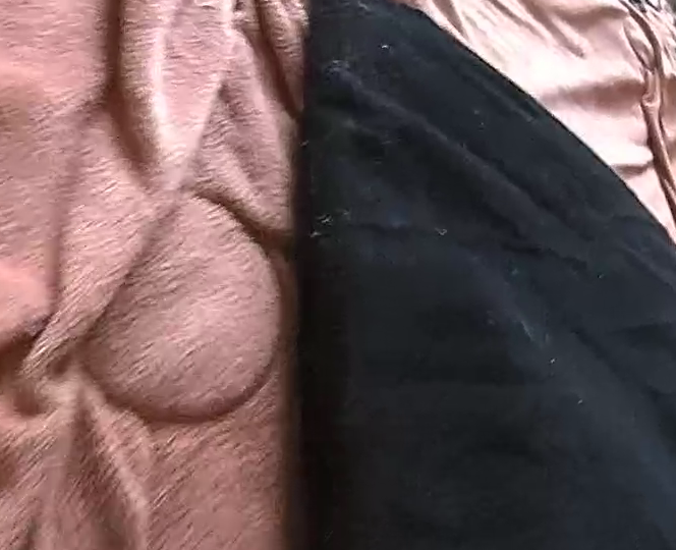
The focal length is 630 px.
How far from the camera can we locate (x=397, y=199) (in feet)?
0.544

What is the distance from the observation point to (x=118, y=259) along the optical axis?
11.5cm

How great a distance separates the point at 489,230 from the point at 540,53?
21.5cm

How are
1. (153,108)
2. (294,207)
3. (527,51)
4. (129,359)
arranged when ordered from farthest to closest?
(527,51), (294,207), (153,108), (129,359)

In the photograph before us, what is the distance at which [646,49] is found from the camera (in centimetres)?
49.7

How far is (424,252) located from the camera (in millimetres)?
162

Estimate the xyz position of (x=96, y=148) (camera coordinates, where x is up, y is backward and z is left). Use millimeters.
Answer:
(28, -123, 50)

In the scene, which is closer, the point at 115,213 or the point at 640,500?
the point at 115,213

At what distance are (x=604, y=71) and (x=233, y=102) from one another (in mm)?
350

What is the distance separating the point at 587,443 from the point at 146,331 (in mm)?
130

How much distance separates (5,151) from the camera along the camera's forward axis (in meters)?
0.109

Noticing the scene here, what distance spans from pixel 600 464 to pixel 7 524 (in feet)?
0.529

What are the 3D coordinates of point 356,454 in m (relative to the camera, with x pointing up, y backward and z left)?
(-0.037, -0.127, -0.004)

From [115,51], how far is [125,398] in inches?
3.32

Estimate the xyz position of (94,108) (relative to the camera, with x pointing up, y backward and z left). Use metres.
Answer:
(0.038, -0.127, 0.052)

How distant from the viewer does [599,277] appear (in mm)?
226

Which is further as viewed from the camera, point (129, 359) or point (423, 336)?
point (423, 336)

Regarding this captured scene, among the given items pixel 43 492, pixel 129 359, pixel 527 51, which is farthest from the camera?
pixel 527 51

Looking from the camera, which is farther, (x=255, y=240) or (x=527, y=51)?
(x=527, y=51)

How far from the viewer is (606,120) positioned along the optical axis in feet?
1.258

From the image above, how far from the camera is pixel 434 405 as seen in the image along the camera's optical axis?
0.470 feet

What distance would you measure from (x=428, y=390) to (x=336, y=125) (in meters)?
0.074

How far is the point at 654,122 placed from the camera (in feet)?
1.509
